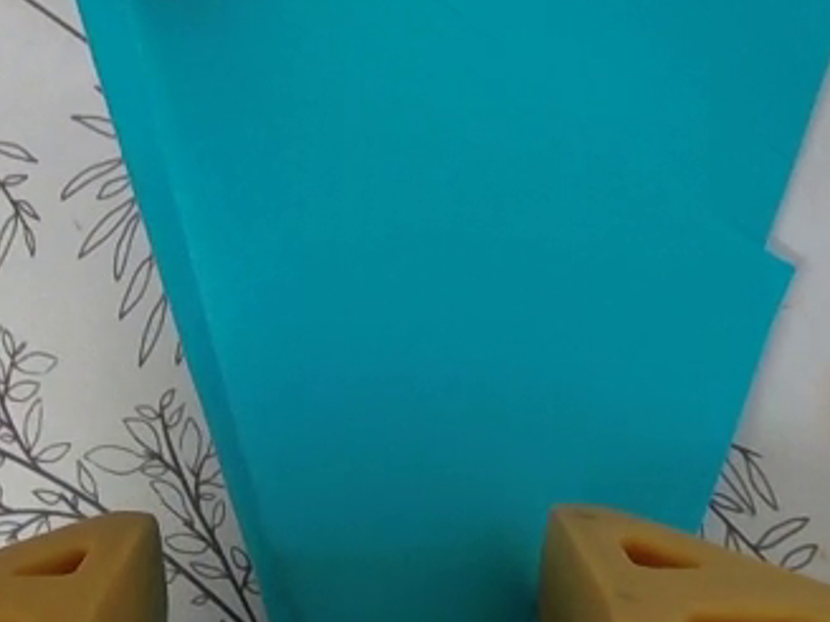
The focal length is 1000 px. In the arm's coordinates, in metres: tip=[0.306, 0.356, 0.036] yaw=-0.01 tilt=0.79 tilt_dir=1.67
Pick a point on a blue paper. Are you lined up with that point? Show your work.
Blue paper: at (464, 117)
Spot straight below the gripper: (364, 558)
Gap right in the image ~ 0.013 m
Gap up in the image ~ 0.045 m
Image right, in the arm's axes = (cos(yaw), sin(yaw)) = (cos(-0.01), sin(-0.01)) = (1.000, -0.010)
Image up, in the arm's axes = (-sin(yaw), cos(yaw)) = (0.010, 1.000)
Move = gap right * image right + gap up * image up = 0.013 * (1.000, -0.010) + 0.045 * (0.010, 1.000) = (0.013, 0.045) m
Target = tip + move = (0.306, 0.356) + (0.013, 0.045) = (0.319, 0.401) m
Distance to move = sqrt(0.013**2 + 0.045**2) = 0.047 m
Lined up (within 0.02 m)? 0.047 >= 0.02, so no
